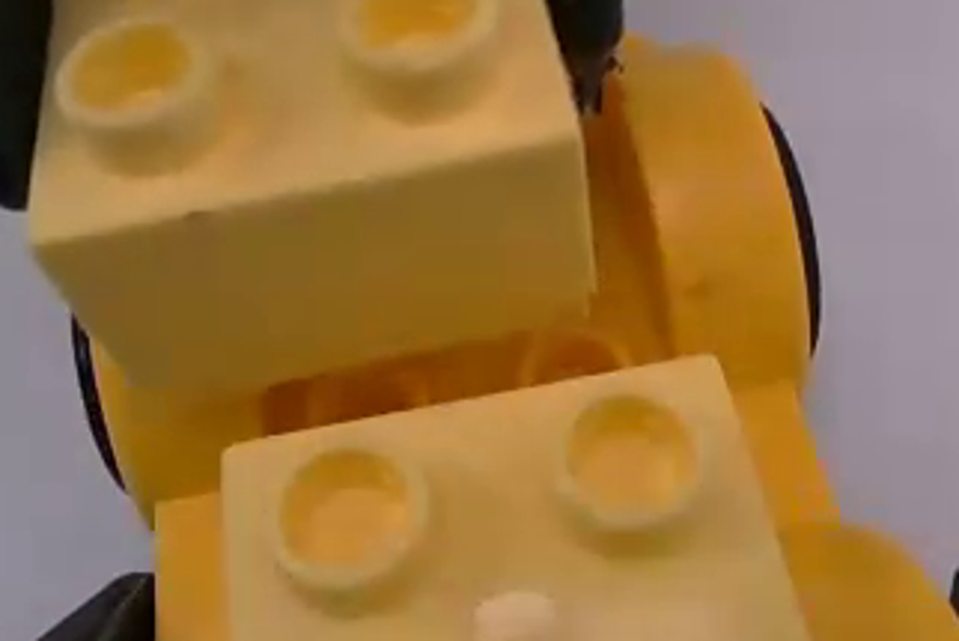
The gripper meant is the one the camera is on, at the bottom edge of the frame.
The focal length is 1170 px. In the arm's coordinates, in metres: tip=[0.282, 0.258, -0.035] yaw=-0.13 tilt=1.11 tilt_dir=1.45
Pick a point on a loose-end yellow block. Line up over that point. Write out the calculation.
Loose-end yellow block: at (299, 123)
Going straight down, the gripper lands at: (566, 639)
Gap right in the image ≈ -0.014 m
Gap up in the image ≈ 0.015 m
Image right, in the arm's axes = (cos(yaw), sin(yaw)) = (cos(-0.13), sin(-0.13)) = (0.992, -0.130)
Image up, in the arm's axes = (-sin(yaw), cos(yaw)) = (0.130, 0.992)
Move = gap right · image right + gap up · image up = -0.014 · (0.992, -0.130) + 0.015 · (0.130, 0.992) = (-0.012, 0.017) m
Target = tip + move = (0.282, 0.258) + (-0.012, 0.017) = (0.270, 0.275) m
Length of the move = √((-0.012)² + 0.017²) = 0.021 m
Lined up before the move (within 0.02 m)? 0.021 ≥ 0.02, so no
